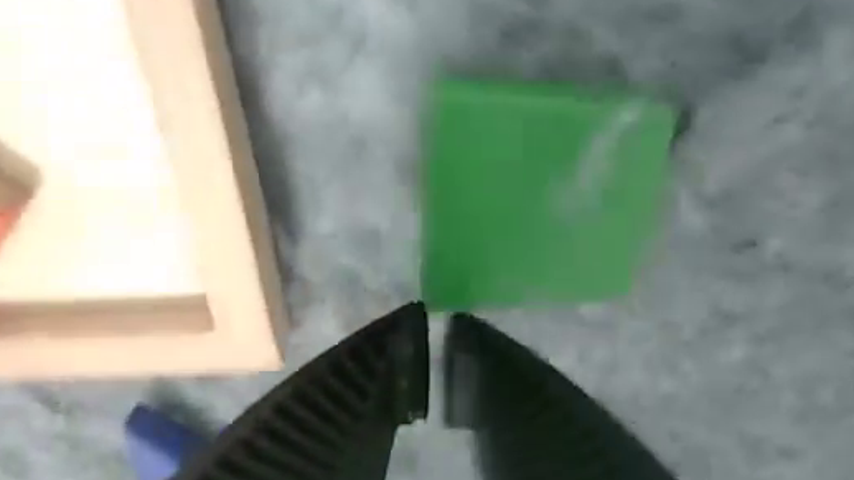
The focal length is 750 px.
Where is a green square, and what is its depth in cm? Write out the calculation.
Pixel: (544, 175)
Edge pixels: (423, 192), (660, 203)
Apparent size = √((660 − 423)² + (203 − 192)²) = 237 px
True size ≈ 3.9 cm
Distance from the camera = focal length × true size ÷ apparent size = 750 × 3.9 ÷ 237 = 12.3 cm
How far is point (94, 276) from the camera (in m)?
0.136
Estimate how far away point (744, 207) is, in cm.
12.5
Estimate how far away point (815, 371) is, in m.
0.140
